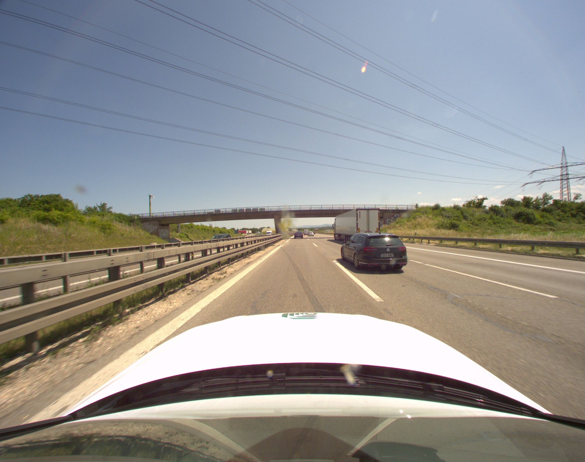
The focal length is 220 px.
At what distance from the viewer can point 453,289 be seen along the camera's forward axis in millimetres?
5611

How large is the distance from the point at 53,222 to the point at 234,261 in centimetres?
3457

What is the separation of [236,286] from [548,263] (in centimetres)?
1292

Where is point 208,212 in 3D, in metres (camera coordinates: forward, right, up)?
(53.80, -21.73, 4.11)

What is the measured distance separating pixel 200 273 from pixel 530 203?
84183 mm

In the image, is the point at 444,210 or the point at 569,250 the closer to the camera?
the point at 569,250

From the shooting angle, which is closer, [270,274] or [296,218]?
[270,274]

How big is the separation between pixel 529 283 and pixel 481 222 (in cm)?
4260

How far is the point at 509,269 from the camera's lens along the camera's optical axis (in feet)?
27.0

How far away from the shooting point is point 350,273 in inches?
318

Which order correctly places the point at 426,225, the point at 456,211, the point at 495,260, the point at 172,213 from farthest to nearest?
the point at 172,213 → the point at 456,211 → the point at 426,225 → the point at 495,260

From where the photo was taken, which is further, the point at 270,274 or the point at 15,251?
the point at 15,251

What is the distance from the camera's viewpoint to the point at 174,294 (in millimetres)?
5695

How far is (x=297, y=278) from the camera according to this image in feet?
24.2

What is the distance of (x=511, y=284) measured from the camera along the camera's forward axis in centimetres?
601

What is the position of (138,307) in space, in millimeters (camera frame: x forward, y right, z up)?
(4505, -3263, -1584)

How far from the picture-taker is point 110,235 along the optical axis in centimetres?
3673

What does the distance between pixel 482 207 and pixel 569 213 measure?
15151mm

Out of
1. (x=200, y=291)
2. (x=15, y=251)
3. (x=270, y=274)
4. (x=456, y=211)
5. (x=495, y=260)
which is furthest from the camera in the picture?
(x=456, y=211)

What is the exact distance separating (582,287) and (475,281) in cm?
218

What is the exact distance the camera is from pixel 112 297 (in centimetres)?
357

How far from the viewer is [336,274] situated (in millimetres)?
7721

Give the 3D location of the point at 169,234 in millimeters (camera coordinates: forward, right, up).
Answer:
(53686, -31285, -1026)
